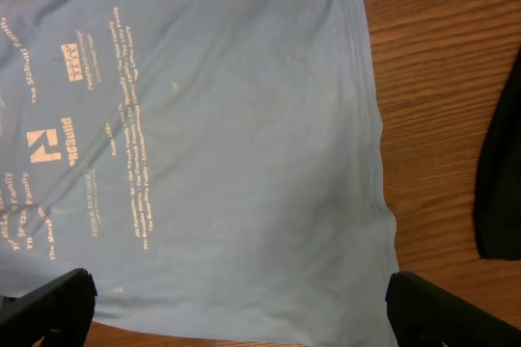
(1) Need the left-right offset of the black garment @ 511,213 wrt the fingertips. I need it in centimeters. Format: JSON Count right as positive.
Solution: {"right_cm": 23.2}
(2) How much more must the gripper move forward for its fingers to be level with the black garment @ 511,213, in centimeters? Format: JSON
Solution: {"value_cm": 15.7}
